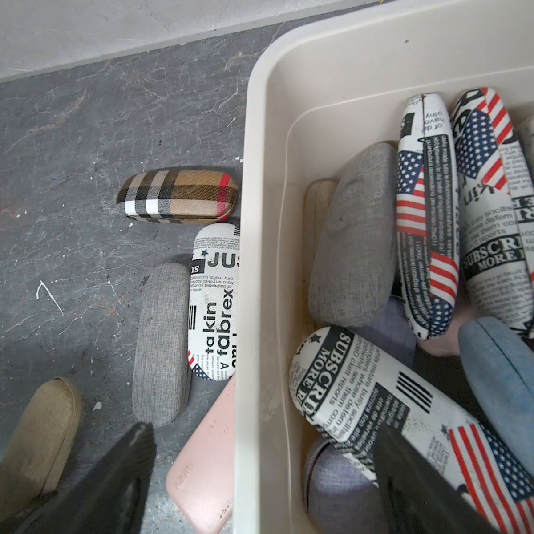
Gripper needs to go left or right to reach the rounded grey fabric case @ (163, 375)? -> Left.
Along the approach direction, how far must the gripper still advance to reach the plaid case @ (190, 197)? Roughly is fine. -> Approximately 29 cm.
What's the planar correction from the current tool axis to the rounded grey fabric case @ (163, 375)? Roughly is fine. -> 11 cm left, 14 cm down.
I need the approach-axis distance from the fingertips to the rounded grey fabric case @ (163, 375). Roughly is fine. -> Approximately 16 cm.
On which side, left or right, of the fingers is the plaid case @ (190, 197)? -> Left.
